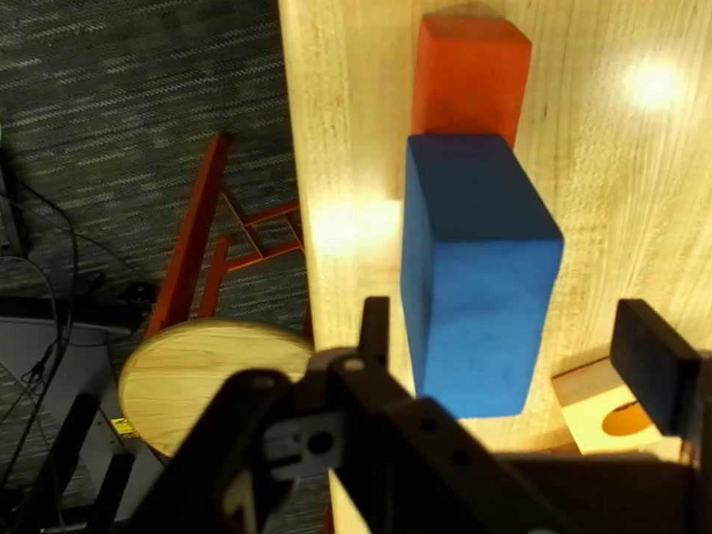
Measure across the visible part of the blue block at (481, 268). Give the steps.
Physical size ≈ 10.2 cm
Edges: (474, 416), (488, 134)
Size in the image = √((488 - 474)² + (416 - 134)²) = 282 px
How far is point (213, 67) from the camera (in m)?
1.161
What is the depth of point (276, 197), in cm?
137.4
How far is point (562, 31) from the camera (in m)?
0.225
